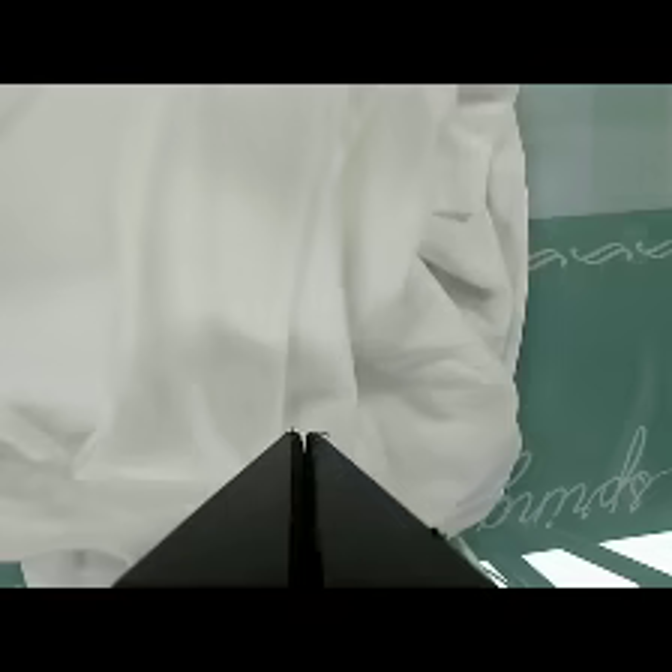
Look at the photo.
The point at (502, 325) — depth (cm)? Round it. From the lens, the point at (502, 325) is about 34 cm away.
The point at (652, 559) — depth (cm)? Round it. From the lens, the point at (652, 559) is about 38 cm away.
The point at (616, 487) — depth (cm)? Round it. From the lens, the point at (616, 487) is about 36 cm away.
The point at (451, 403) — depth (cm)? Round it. From the lens, the point at (451, 403) is about 33 cm away.
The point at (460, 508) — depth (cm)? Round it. From the lens, the point at (460, 508) is about 34 cm away.
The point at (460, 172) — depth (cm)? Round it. From the lens, the point at (460, 172) is about 32 cm away.
